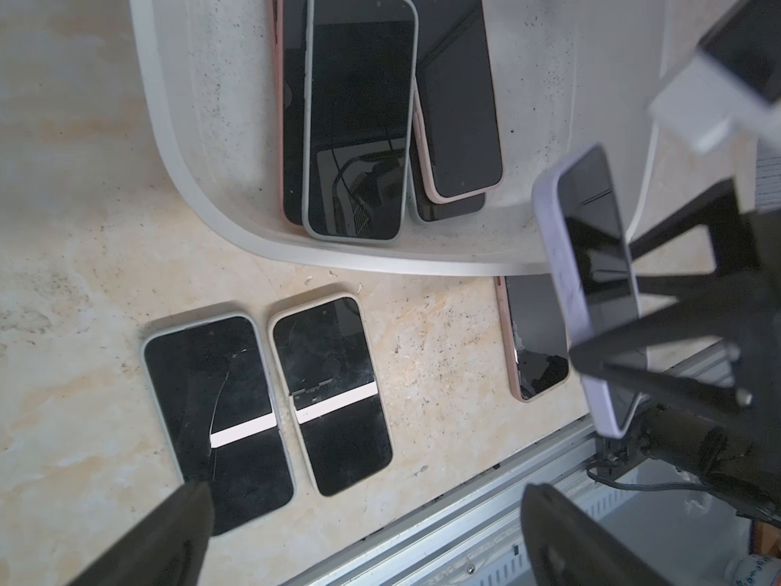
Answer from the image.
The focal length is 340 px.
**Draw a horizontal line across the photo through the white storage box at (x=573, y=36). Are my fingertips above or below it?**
below

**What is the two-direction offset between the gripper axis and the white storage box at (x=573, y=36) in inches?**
right by 7.8 and up by 5.9

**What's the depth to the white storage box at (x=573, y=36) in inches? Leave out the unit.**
12.0

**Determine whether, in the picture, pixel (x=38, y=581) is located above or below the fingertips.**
below

